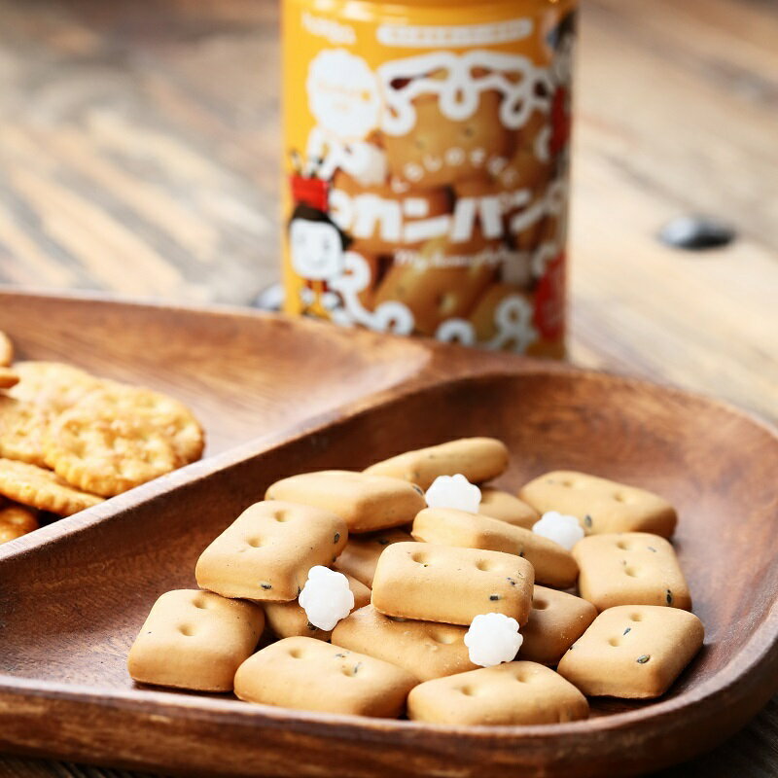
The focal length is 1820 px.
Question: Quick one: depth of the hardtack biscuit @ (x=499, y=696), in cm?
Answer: 33.3 cm

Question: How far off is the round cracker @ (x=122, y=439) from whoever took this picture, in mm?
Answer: 433 mm

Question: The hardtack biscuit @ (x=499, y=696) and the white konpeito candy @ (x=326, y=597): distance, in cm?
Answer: 4.3 cm

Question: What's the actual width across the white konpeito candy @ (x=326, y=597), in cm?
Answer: 1.3 cm

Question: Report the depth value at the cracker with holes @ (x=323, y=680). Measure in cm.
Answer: 33.6 cm

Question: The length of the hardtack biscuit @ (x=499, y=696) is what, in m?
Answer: 0.032 m

